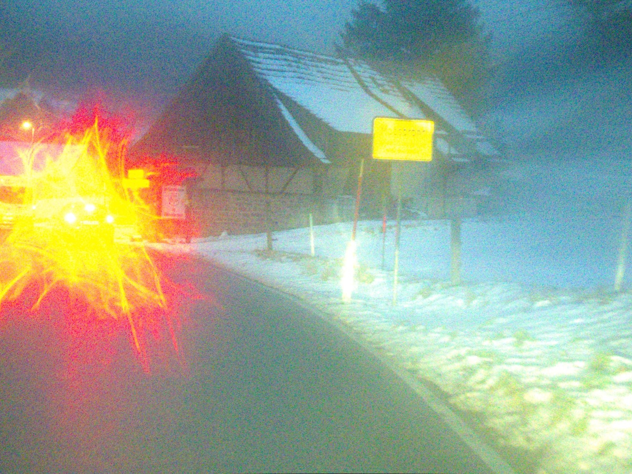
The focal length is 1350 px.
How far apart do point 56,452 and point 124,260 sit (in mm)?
45498

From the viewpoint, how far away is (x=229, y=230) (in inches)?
2253

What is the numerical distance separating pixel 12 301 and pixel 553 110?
9184 mm

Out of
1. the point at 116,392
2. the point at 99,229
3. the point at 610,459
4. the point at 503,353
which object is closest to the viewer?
the point at 610,459

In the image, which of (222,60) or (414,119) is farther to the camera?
(222,60)

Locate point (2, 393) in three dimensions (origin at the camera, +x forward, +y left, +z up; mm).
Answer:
(11473, 2646, -1313)

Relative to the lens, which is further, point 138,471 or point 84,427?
point 84,427

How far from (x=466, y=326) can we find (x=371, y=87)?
5.22 meters

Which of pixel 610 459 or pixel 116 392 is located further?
pixel 116 392

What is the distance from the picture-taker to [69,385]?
1170 cm

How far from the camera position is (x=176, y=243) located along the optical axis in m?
53.9

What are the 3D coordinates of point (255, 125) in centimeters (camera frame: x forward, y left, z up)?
(5645, 252, 464)

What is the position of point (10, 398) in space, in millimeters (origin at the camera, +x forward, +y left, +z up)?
(11168, 2515, -1319)

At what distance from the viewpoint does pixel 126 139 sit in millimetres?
53533

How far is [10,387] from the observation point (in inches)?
464

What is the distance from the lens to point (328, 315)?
68.0ft

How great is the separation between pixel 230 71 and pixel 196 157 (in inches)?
155

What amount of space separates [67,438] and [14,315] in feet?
34.3

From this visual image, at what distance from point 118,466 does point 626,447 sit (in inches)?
118

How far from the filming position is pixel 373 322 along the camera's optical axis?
17565 mm

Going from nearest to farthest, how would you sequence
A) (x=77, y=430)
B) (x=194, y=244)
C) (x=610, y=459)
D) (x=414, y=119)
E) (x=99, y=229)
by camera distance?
(x=610, y=459)
(x=77, y=430)
(x=414, y=119)
(x=99, y=229)
(x=194, y=244)

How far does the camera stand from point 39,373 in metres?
12.5

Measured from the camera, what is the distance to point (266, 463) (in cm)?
822
